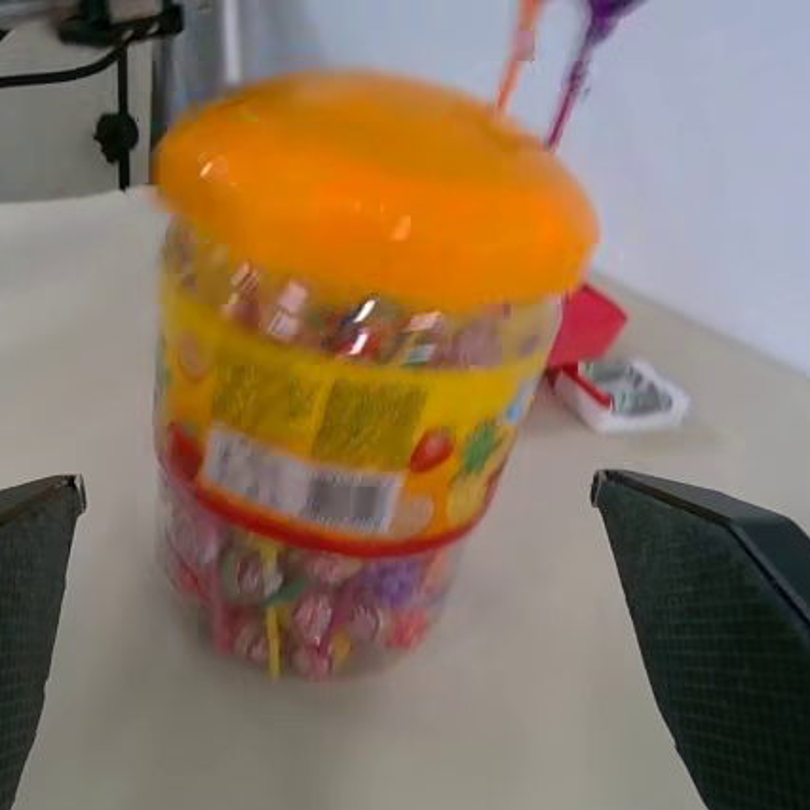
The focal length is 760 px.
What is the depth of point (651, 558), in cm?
8.9
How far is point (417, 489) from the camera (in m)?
0.254
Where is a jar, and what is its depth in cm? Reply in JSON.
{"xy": [377, 246], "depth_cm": 20.1}
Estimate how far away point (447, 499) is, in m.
0.264
